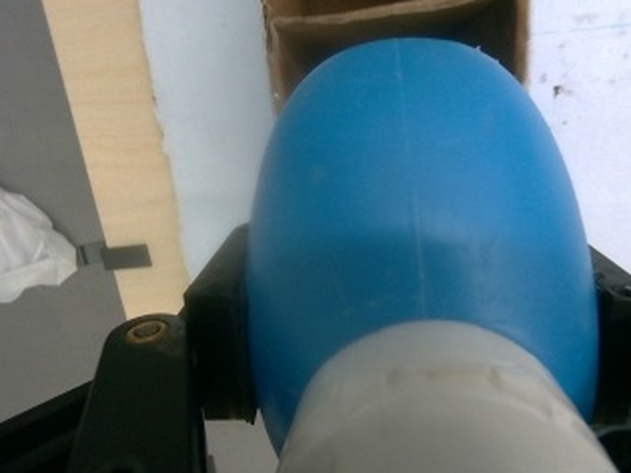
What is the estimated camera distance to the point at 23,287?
1.110 metres

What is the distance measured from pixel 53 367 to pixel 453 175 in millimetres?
1379

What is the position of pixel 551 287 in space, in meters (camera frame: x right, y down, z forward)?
(0.039, 0.008, 0.068)

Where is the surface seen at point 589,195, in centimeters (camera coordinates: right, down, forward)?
(21.7, -3.2, 32.4)

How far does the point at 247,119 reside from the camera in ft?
1.131

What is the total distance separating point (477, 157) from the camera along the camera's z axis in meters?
0.072

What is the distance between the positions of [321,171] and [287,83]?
114 mm

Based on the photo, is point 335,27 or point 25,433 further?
point 335,27

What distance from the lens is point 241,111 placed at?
34.4cm

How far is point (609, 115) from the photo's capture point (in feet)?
0.999

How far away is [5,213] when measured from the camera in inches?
40.94

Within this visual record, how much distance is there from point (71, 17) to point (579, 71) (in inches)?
15.10

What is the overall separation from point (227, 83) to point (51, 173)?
0.884 metres

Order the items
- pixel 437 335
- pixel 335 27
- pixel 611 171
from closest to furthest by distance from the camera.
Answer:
pixel 437 335
pixel 335 27
pixel 611 171

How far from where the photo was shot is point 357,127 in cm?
7.7

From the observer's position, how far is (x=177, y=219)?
1.247 feet

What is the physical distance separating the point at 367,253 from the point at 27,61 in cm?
117.1

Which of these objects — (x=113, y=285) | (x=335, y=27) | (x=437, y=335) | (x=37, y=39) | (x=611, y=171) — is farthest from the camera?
(x=113, y=285)

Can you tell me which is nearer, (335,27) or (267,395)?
(267,395)

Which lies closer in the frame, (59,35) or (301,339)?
(301,339)

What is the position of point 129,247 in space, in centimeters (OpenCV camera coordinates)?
(-16.1, 1.0, 39.5)

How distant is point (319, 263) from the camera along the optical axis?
0.234ft

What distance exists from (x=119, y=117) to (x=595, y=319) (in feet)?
1.222
